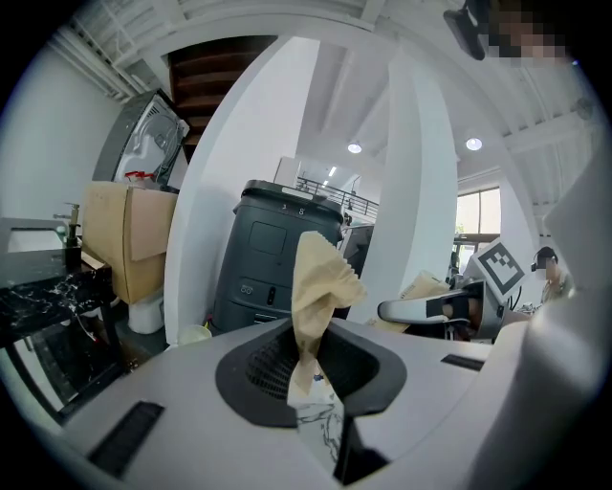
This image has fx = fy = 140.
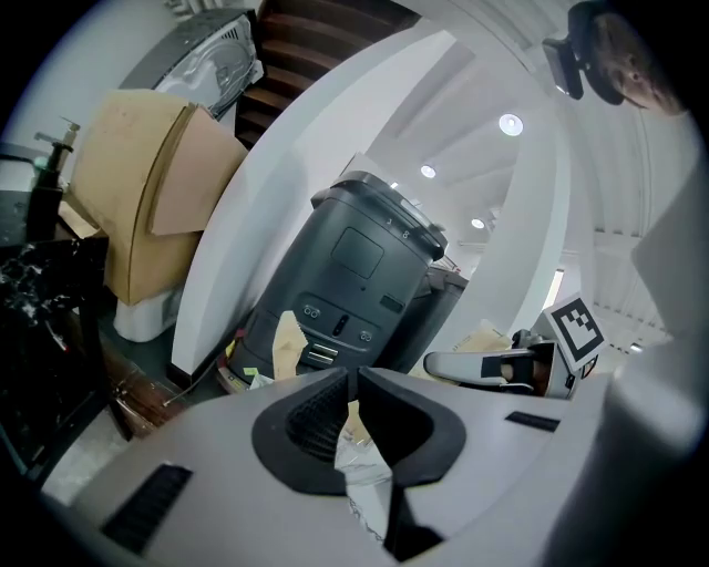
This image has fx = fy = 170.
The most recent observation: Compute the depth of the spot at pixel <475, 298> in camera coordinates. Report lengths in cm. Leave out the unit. 53.8
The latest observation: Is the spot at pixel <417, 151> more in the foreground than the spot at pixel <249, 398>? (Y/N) N
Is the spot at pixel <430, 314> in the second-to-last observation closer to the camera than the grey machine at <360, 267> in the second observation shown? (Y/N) Y
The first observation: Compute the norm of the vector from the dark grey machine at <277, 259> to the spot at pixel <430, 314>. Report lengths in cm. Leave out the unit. 56.6
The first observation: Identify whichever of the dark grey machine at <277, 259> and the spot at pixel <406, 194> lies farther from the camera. dark grey machine at <277, 259>
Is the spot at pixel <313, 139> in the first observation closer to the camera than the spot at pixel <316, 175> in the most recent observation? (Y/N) N
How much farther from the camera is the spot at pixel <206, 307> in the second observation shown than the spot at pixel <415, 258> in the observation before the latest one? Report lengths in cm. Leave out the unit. 5.4
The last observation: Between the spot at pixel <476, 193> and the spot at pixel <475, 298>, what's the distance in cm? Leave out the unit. 592.4
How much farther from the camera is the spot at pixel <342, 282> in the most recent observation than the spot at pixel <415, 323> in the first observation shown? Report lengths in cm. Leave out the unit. 42.5
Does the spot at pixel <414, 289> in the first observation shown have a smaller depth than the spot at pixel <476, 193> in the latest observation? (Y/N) Y
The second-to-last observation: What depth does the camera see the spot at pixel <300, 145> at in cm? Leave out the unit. 473.2
